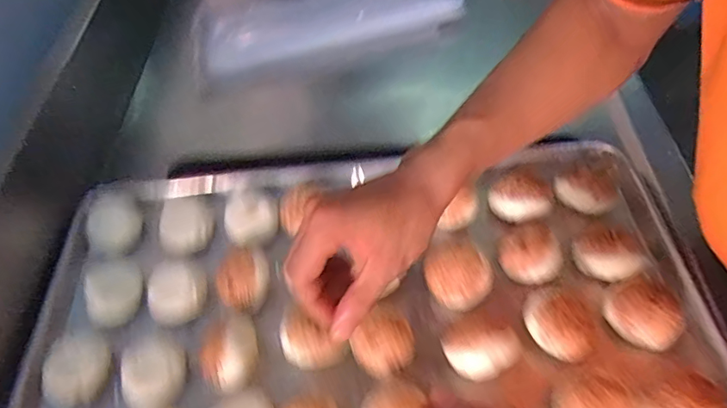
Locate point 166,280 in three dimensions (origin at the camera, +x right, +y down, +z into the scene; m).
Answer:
(-0.196, 0.076, 0.507)

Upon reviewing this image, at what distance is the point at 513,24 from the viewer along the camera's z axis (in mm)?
848

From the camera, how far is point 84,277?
0.50 metres

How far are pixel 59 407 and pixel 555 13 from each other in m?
0.52

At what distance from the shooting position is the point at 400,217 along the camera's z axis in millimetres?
328

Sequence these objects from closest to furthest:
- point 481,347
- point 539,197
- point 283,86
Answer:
1. point 481,347
2. point 539,197
3. point 283,86

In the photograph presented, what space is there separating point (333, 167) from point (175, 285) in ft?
0.69

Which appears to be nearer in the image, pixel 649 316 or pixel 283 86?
pixel 649 316

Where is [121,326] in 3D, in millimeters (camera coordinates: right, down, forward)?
(-224, 114, 473)

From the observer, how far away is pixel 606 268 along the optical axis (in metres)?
0.47

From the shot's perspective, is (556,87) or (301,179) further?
(301,179)

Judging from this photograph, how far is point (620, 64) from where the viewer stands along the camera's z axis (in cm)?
40.2

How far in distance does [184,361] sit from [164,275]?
0.318ft

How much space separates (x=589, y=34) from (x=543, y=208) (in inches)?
7.42

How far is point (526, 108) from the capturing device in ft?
1.23

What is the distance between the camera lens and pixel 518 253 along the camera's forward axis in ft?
1.56

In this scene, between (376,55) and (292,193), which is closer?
(292,193)

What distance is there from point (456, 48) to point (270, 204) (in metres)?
0.46

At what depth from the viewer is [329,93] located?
0.80 m

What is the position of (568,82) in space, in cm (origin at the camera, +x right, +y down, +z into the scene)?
(15.5, -9.2, 38.5)

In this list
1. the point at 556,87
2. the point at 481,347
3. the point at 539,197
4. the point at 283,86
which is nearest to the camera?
the point at 556,87

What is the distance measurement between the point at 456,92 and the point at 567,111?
498 mm

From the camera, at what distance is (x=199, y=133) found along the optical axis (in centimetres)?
75.2
